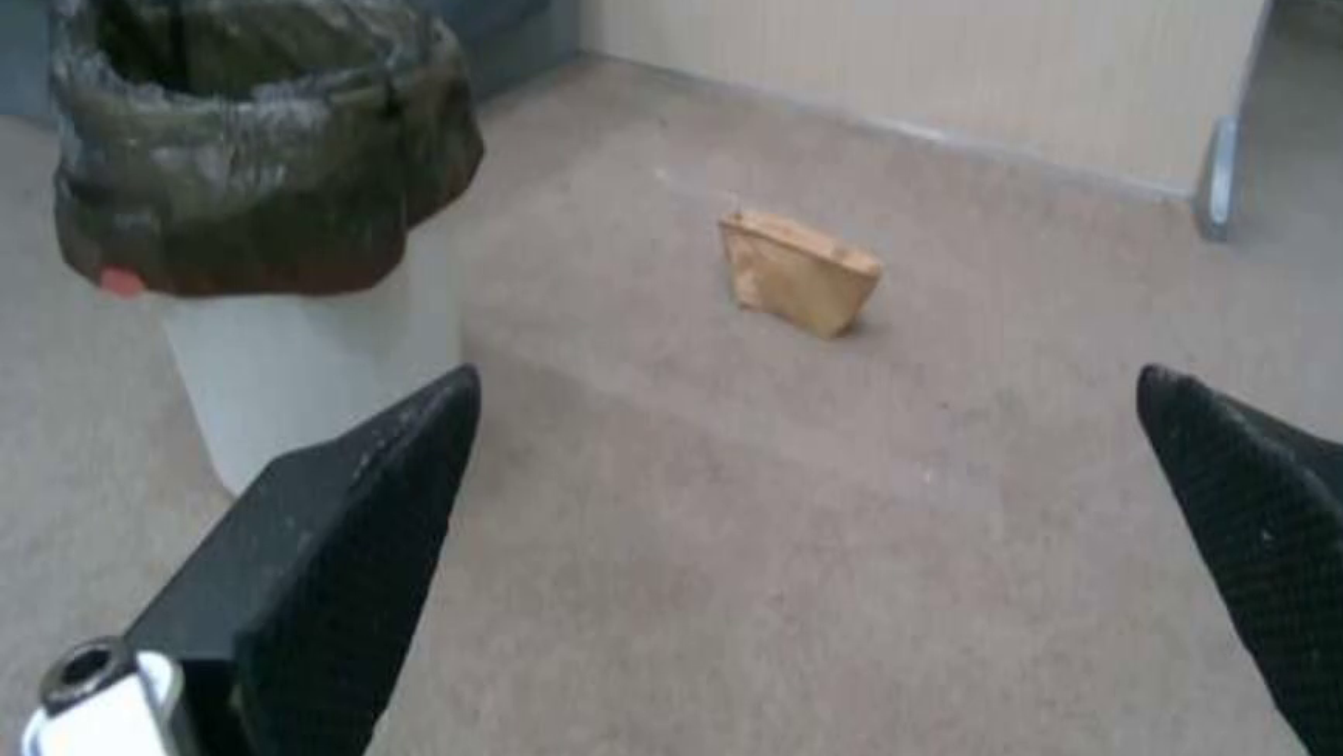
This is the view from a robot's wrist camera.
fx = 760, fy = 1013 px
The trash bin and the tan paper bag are 54.1 centimetres apart.
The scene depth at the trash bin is 46.6 centimetres.
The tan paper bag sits 87.0 centimetres from the camera.
